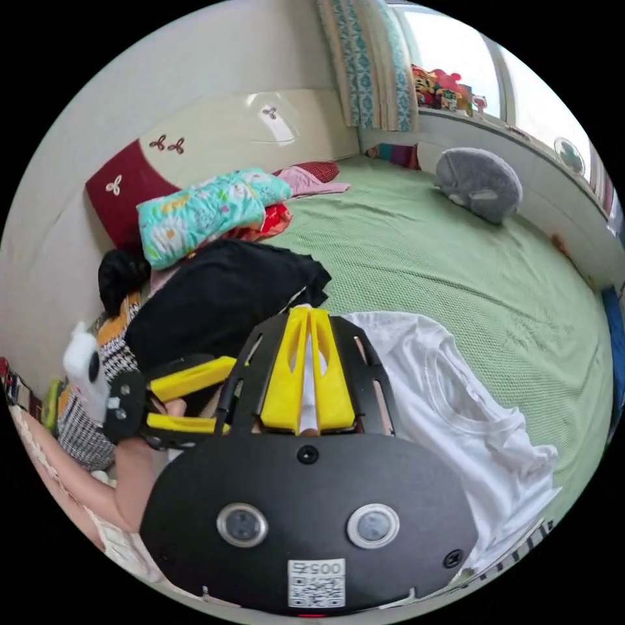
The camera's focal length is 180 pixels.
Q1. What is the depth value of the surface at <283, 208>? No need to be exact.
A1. About 62 centimetres from the camera.

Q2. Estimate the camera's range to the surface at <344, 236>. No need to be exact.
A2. Somewhere near 46 centimetres.

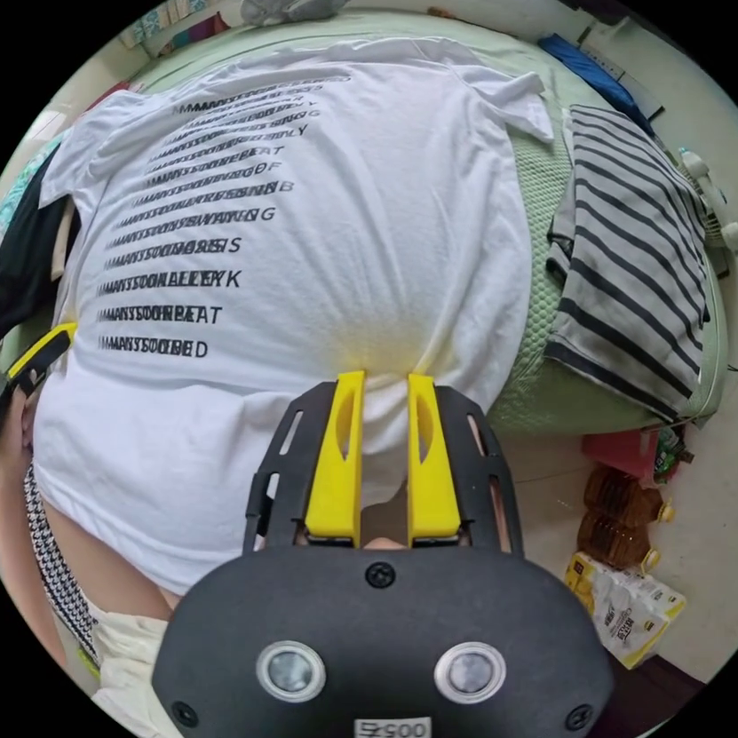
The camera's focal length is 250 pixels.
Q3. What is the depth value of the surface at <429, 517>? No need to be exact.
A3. About 6 centimetres from the camera.

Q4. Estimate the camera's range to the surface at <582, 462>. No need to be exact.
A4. Somewhere near 59 centimetres.

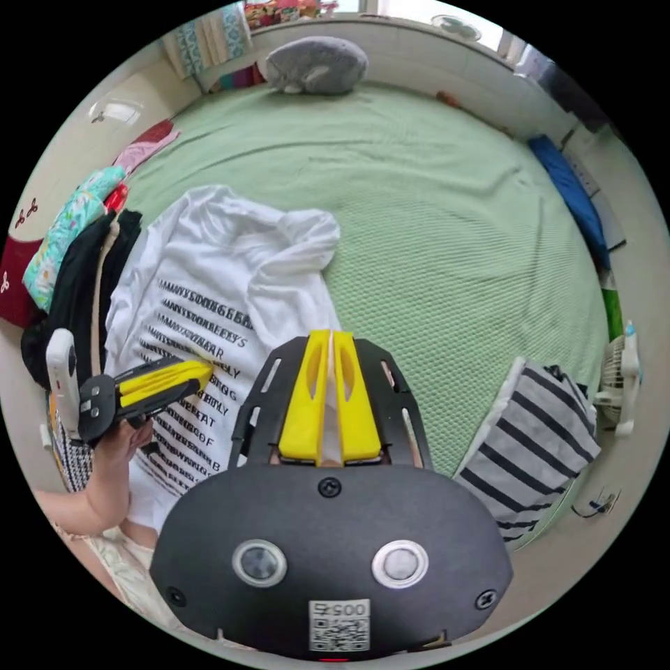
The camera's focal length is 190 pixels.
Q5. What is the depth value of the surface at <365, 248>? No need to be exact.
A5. About 22 centimetres from the camera.

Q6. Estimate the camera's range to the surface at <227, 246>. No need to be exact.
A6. Somewhere near 22 centimetres.

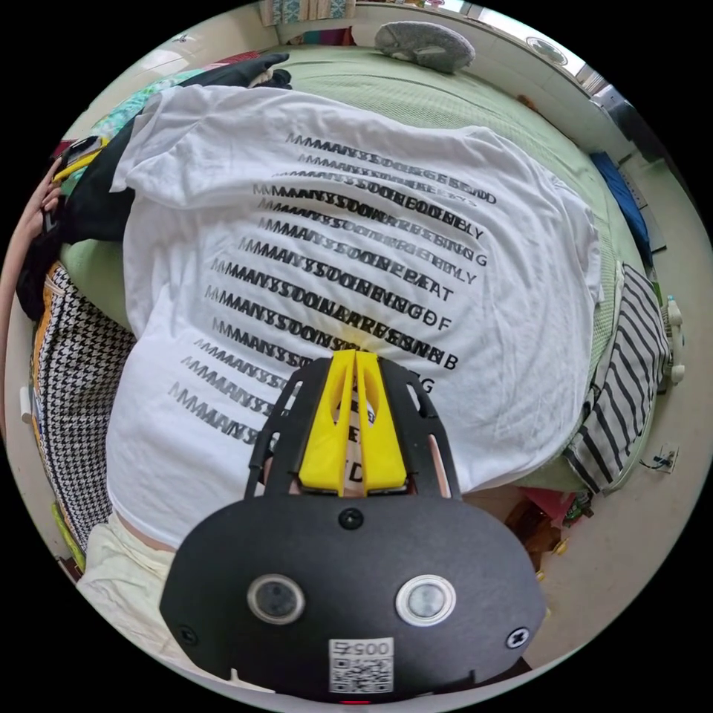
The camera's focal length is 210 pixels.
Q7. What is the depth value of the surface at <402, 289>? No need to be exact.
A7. About 14 centimetres from the camera.

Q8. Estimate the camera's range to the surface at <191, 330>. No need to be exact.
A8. Somewhere near 15 centimetres.

